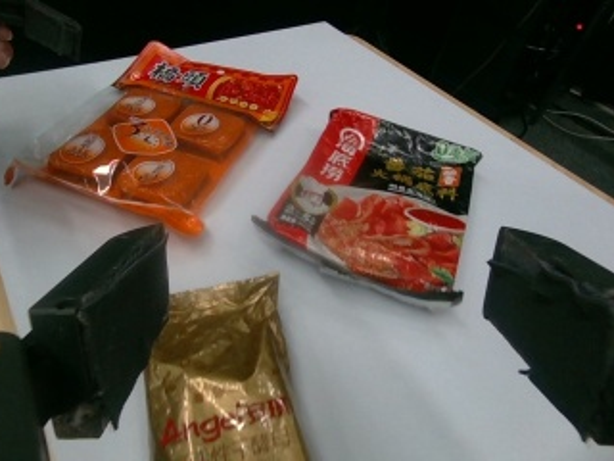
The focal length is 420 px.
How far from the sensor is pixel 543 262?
0.078m

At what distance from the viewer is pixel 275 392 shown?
0.714ft

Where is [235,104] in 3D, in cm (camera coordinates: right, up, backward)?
(-7.6, 13.2, -43.5)

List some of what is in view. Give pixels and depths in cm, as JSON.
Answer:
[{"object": "red-orange strip packet", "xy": [210, 81], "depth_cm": 45.8}, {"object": "red-and-black packet", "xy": [388, 198], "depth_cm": 34.4}, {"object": "crumpled gold packet", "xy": [227, 385], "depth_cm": 21.8}]

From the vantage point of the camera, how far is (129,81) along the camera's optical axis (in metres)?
0.439

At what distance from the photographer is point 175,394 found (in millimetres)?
212

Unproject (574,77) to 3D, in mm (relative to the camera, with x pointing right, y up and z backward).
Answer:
(1232, 704, -1978)

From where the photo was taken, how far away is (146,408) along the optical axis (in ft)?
0.760

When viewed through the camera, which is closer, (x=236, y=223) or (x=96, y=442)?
(x=96, y=442)

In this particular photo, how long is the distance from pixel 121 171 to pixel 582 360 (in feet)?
1.078

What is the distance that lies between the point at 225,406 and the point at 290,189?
0.170 metres

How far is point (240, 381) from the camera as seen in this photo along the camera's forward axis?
22.0 centimetres

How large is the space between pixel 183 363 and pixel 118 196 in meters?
0.158

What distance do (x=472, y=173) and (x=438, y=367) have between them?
0.191 meters

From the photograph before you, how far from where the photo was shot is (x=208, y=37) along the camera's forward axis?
1250mm

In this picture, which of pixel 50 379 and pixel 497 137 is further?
pixel 497 137

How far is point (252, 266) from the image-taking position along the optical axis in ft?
1.015
